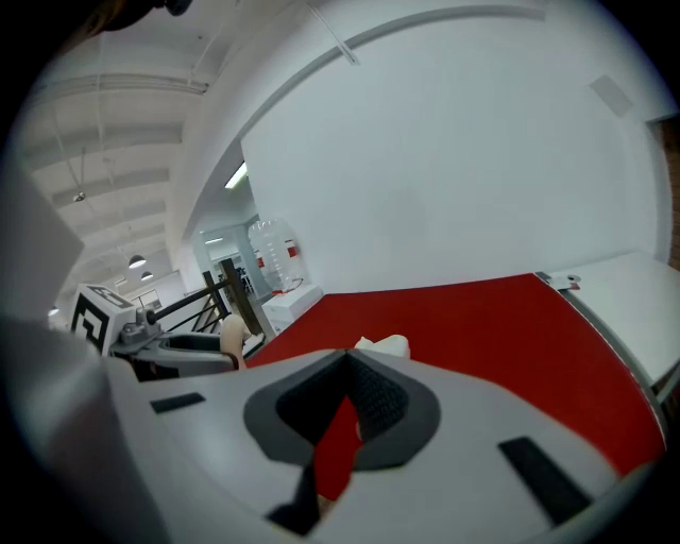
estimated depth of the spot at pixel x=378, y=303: 29.4 inches
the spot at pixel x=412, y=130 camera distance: 20.6 inches
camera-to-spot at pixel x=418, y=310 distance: 23.3 inches
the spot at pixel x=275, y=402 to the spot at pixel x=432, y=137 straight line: 33.6 inches
